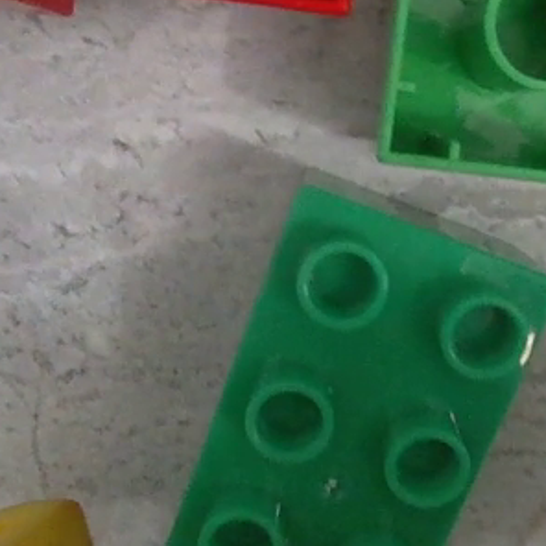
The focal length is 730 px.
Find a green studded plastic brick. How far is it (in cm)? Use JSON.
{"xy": [393, 329], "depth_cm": 8.1}
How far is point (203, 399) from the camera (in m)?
0.101
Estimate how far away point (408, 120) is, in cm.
9.3
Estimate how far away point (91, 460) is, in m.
0.102
